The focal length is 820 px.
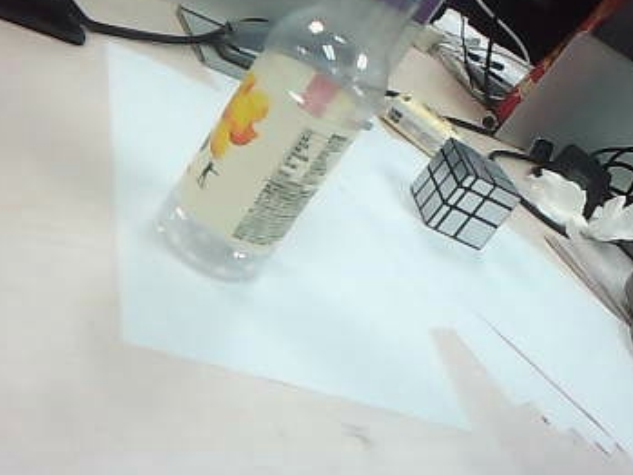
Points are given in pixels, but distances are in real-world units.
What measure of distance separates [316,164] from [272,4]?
0.399m

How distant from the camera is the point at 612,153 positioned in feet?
3.689

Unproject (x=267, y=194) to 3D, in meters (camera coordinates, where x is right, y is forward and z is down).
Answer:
(-0.024, 0.409, -0.021)

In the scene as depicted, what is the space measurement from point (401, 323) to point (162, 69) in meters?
0.257

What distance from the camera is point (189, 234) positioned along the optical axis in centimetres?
43.0

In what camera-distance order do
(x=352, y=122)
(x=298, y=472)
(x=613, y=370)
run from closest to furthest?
(x=298, y=472) → (x=352, y=122) → (x=613, y=370)

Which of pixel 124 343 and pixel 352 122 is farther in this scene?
pixel 352 122

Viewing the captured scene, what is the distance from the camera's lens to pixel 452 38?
121.2 cm

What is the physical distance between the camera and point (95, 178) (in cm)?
44.4

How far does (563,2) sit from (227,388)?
93.8 centimetres

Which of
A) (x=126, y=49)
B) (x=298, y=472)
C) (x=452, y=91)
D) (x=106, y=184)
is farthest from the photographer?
(x=452, y=91)

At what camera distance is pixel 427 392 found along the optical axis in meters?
0.468

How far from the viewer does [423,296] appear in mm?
558

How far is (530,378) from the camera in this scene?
1.829 feet

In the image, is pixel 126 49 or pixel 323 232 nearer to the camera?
pixel 323 232

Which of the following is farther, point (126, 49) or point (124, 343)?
point (126, 49)

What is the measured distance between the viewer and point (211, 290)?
0.426 meters

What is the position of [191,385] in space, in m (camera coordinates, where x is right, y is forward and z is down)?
(-0.054, 0.364, 0.064)

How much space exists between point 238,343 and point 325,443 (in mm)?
64

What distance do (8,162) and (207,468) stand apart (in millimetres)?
187

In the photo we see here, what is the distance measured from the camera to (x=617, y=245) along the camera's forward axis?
3.004ft

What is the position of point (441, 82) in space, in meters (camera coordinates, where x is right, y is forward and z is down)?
(0.167, 1.083, -0.207)

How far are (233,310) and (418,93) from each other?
2.004 feet
